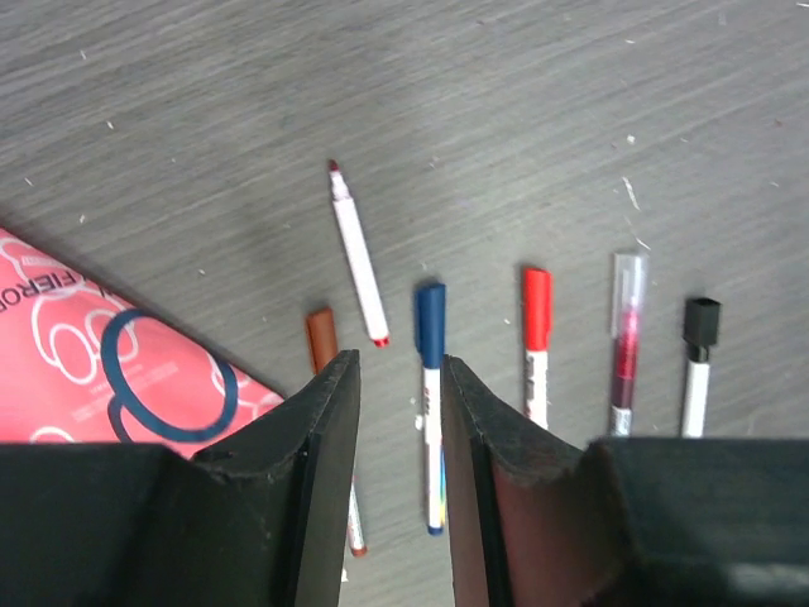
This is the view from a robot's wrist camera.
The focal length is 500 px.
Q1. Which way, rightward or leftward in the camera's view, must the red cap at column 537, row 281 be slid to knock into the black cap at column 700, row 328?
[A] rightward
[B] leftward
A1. A

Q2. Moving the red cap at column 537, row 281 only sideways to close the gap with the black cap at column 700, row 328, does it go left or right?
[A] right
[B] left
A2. A

